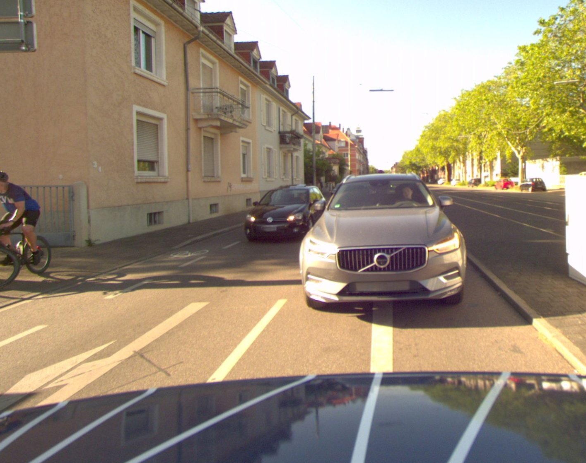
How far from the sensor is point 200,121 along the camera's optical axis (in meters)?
15.6

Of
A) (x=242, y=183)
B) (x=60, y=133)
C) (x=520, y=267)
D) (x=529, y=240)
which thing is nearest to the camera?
(x=520, y=267)

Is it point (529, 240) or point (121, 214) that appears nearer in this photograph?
point (529, 240)

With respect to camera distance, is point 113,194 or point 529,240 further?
point 113,194

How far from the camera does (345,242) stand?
4.15 m

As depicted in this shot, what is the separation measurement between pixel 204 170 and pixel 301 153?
1790 centimetres

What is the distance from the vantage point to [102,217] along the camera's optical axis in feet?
36.5

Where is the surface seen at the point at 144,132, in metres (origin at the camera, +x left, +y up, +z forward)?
(4.47, 3.17, 12.94)

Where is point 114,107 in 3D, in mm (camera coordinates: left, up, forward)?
(4699, 3443, 11329)

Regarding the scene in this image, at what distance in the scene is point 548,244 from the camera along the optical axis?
7.48m

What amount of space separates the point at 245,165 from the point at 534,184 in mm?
30158

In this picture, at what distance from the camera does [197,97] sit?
1563cm

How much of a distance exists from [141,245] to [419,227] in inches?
348

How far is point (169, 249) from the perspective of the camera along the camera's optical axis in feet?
35.6

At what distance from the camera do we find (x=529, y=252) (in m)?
6.89

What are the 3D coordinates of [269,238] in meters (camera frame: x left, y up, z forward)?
(0.48, -0.16, 10.11)

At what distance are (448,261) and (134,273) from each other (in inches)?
265

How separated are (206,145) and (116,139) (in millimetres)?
5762

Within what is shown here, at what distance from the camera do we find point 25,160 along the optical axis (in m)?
10.8

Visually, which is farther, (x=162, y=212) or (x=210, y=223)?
(x=210, y=223)

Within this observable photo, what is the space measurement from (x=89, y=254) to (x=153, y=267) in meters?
2.23

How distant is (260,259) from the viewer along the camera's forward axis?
8919 millimetres

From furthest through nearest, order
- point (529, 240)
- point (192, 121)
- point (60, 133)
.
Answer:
point (192, 121), point (60, 133), point (529, 240)
